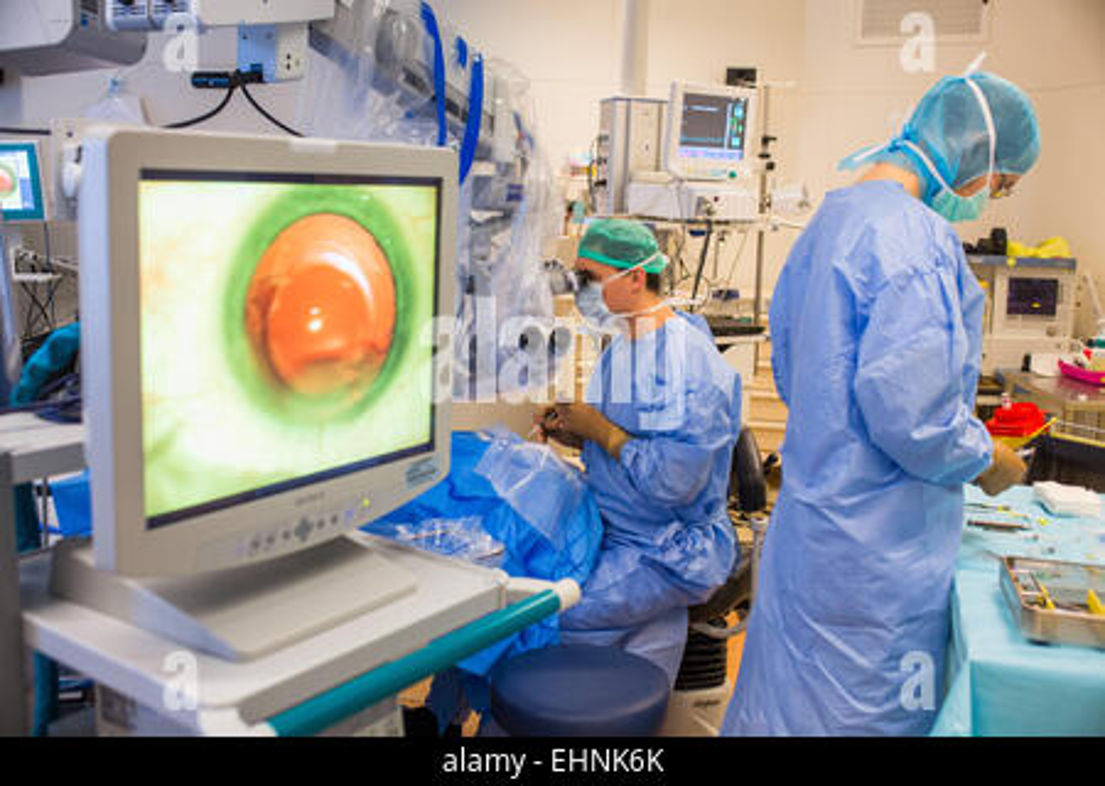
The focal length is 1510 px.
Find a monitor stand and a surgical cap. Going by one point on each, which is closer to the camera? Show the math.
Monitor stand: at (236, 595), depth ≈ 142.6 cm
Surgical cap: at (963, 133), depth ≈ 203.8 cm
Compare the depths: 142.6 < 203.8
Closer to the camera: monitor stand
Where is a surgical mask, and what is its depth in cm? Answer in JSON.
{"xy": [946, 192], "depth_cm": 206.6}
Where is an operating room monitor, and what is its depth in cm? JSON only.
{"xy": [259, 340], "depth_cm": 140.5}
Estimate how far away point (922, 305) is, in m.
1.910
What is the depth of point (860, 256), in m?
1.961
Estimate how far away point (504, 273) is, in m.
2.421
